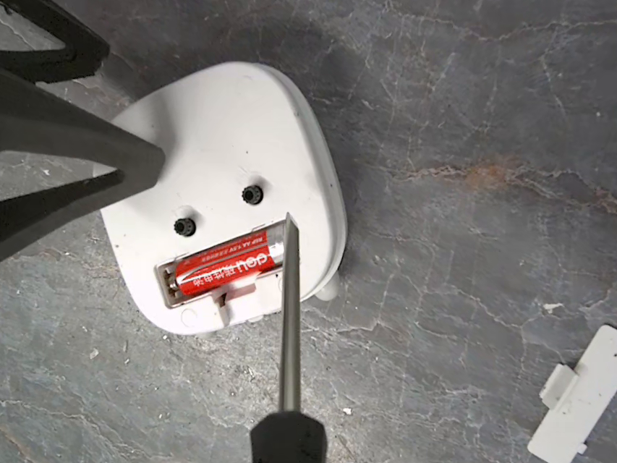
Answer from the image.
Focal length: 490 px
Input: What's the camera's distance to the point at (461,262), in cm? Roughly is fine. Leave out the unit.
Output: 20
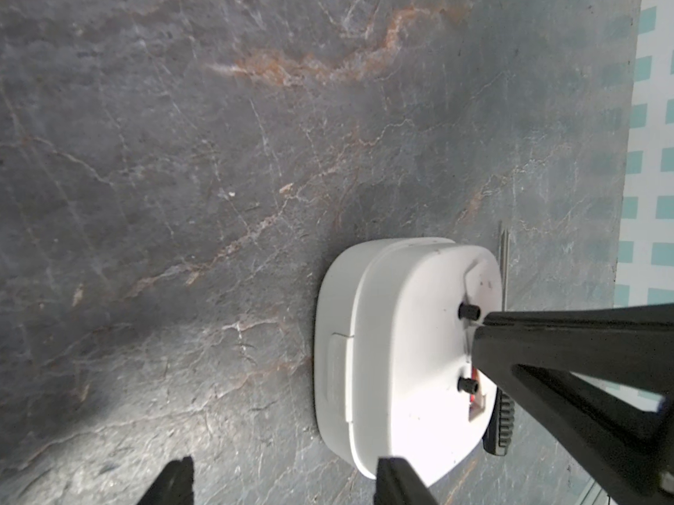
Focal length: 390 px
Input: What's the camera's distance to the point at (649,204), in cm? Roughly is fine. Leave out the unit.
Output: 62
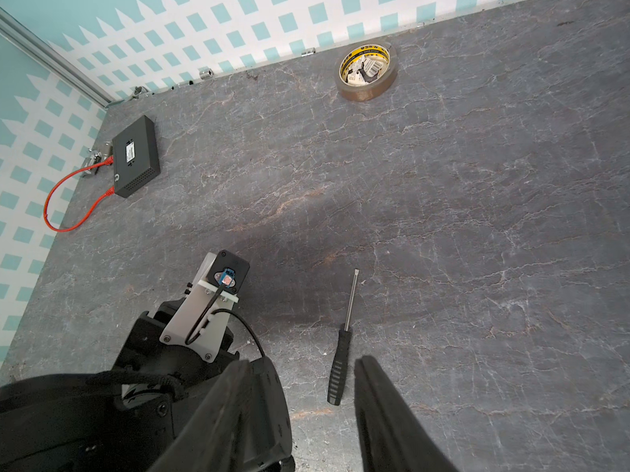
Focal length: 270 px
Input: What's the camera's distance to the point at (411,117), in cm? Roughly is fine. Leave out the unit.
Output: 40
